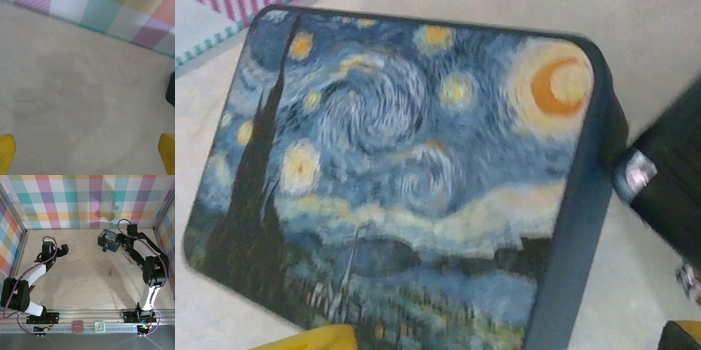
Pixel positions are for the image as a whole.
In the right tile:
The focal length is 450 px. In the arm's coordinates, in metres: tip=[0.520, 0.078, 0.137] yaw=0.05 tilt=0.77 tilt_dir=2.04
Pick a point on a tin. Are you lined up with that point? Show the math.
Tin: at (405, 190)
Where the gripper would land if lowered vertically: (607, 313)
Error right in the picture ~ -0.055 m
Error up in the picture ~ 0.046 m
Picture right, in the arm's axes = (cos(yaw), sin(yaw)) = (cos(0.05), sin(0.05)) = (0.999, 0.050)
Picture up, in the arm's axes = (-sin(yaw), cos(yaw)) = (-0.050, 0.999)
Move = error right * picture right + error up * picture up = -0.055 * (0.999, 0.050) + 0.046 * (-0.050, 0.999) = (-0.057, 0.043) m
New position = tip + move = (0.520, 0.078) + (-0.057, 0.043) = (0.463, 0.121) m
Distance to move = sqrt((-0.057)**2 + 0.043**2) = 0.071 m
Lined up (within 0.02 m)? 0.071 >= 0.02, so no
